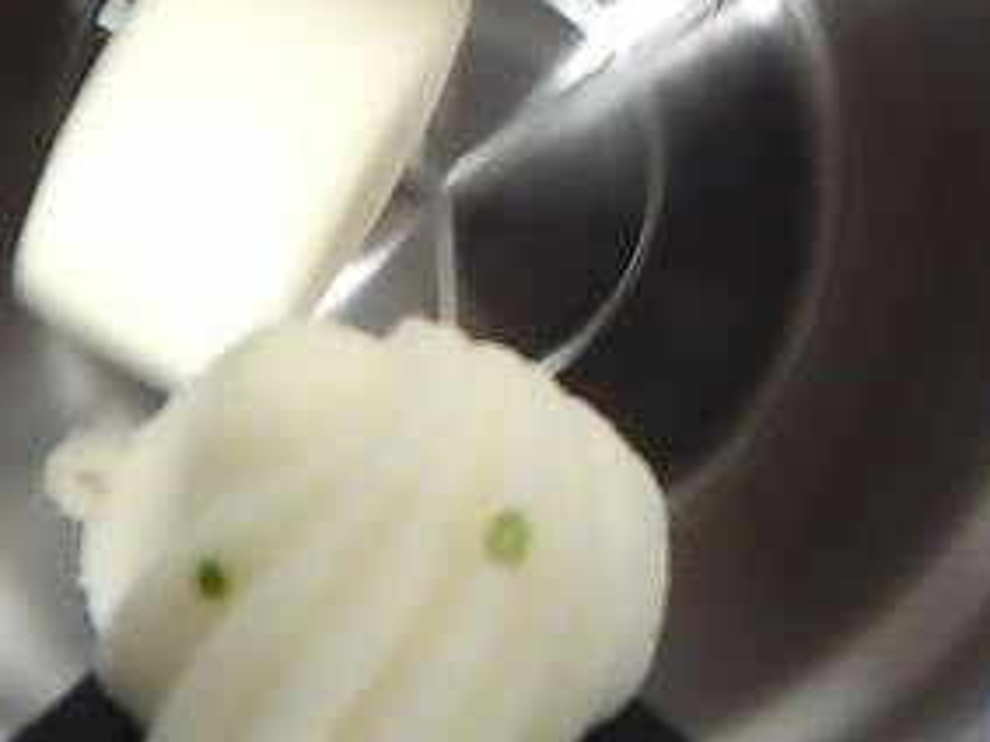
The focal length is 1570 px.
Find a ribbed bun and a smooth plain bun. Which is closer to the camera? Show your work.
Ribbed bun: at (379, 694), depth ≈ 10.2 cm
Smooth plain bun: at (239, 117), depth ≈ 17.8 cm
Depths: 10.2 < 17.8
Closer to the camera: ribbed bun
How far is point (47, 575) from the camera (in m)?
0.18
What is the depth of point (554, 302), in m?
0.24
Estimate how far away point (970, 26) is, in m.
0.18
